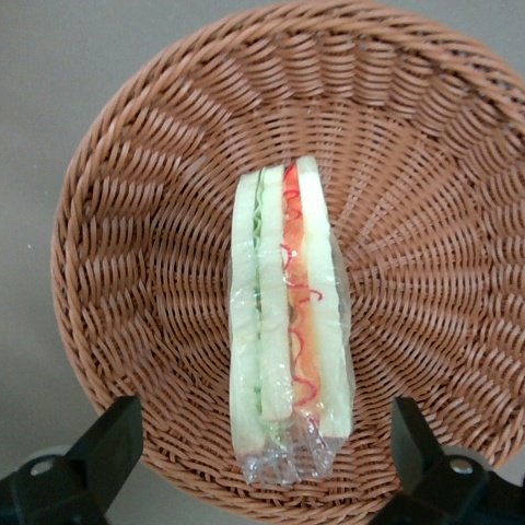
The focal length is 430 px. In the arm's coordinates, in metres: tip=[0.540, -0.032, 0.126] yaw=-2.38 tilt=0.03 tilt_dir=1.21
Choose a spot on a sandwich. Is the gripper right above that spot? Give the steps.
Sandwich: pixel (284, 317)
Going straight down, the gripper lands at: (270, 400)
Gap right in the picture: about 0.005 m
Gap up in the picture: about 0.026 m
Picture right, in the arm's axes = (cos(yaw), sin(yaw)) = (cos(-2.38), sin(-2.38)) = (-0.724, -0.690)
Picture up, in the arm's axes = (-sin(yaw), cos(yaw)) = (0.690, -0.724)
Move = gap right * picture right + gap up * picture up = 0.005 * (-0.724, -0.690) + 0.026 * (0.690, -0.724) = (0.014, -0.022) m
Goal = tip + move = (0.540, -0.032) + (0.014, -0.022) = (0.554, -0.054) m
Length of the move = sqrt(0.014^2 + (-0.022)^2) = 0.026 m
Lined up (within 0.02 m)? 0.026 >= 0.02, so no
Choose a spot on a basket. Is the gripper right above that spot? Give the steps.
Basket: pixel (474, 218)
Going straight down, the gripper lands at: (270, 400)
Gap right in the picture: about 0.116 m
Gap up in the picture: about 0.064 m
Picture right, in the arm's axes = (cos(yaw), sin(yaw)) = (cos(-2.38), sin(-2.38)) = (-0.724, -0.690)
Picture up, in the arm's axes = (-sin(yaw), cos(yaw)) = (0.690, -0.724)
Move = gap right * picture right + gap up * picture up = 0.116 * (-0.724, -0.690) + 0.064 * (0.690, -0.724) = (-0.040, -0.126) m
Goal = tip + move = (0.540, -0.032) + (-0.040, -0.126) = (0.500, -0.158) m
Length of the move = sqrt((-0.040)^2 + (-0.126)^2) = 0.132 m
Lined up (within 0.02 m)? 0.132 >= 0.02, so no
